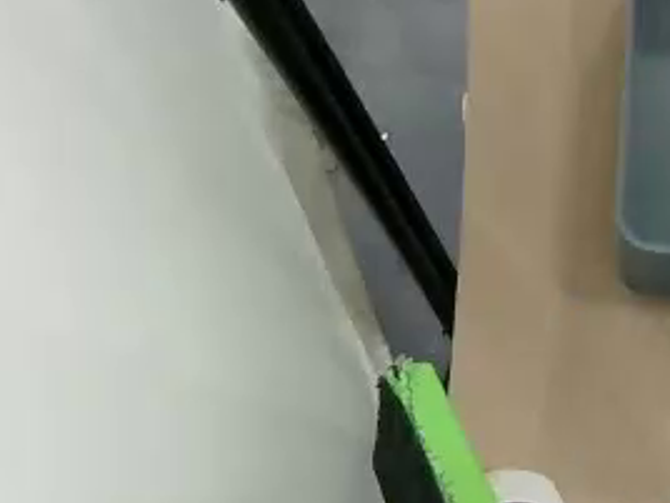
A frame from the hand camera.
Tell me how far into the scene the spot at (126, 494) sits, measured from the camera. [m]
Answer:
0.608 m.
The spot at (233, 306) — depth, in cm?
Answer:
97.6 cm.
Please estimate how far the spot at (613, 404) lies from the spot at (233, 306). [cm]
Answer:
48.8 cm.
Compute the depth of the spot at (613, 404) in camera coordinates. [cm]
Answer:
59.1 cm.
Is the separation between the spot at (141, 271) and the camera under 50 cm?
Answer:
No.
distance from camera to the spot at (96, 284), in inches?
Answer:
26.6 in.
